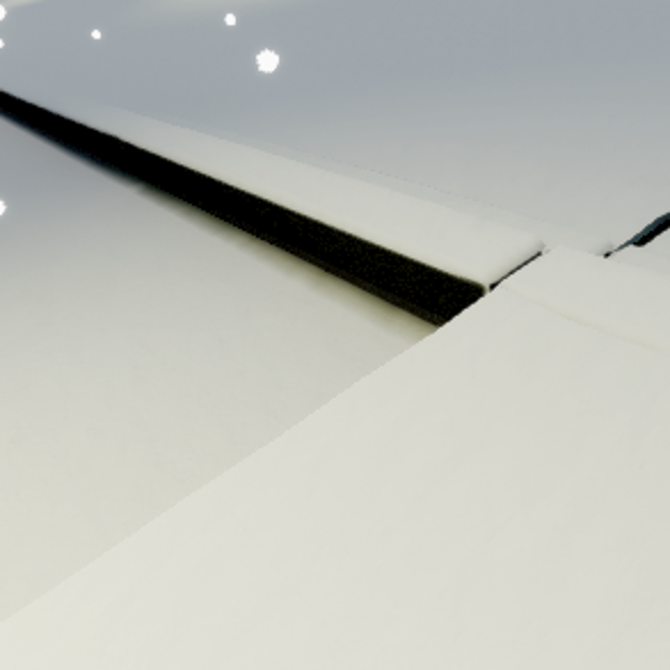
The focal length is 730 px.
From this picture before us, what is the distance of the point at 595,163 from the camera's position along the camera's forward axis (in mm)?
3899

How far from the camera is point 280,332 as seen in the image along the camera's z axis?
3.82 metres

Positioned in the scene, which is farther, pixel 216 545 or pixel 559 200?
pixel 559 200

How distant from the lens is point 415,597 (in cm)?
172

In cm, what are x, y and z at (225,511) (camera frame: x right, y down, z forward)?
(-31, 51, 216)

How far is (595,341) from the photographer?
2281 millimetres

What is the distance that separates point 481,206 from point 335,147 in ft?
6.21

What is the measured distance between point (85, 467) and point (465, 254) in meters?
1.92

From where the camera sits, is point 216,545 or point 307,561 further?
point 216,545

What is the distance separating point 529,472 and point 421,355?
26.8 inches

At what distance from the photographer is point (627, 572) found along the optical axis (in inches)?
63.1

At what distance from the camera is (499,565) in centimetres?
172

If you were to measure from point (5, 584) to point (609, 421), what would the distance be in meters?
2.31

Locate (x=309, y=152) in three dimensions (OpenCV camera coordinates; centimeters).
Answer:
(-16, -134, 538)

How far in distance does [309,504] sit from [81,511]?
1.45 metres

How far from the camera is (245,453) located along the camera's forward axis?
310 cm

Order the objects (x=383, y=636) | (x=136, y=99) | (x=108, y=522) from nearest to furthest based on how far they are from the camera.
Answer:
(x=383, y=636), (x=108, y=522), (x=136, y=99)

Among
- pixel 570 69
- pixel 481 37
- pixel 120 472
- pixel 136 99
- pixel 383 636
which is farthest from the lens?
pixel 136 99

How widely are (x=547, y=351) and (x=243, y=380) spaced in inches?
65.6

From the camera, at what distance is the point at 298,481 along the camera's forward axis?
216cm

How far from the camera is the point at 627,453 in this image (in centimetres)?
187

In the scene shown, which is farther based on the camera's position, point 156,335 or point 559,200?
point 156,335

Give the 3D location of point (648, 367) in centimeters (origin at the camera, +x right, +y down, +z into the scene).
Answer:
(94, 9, 211)
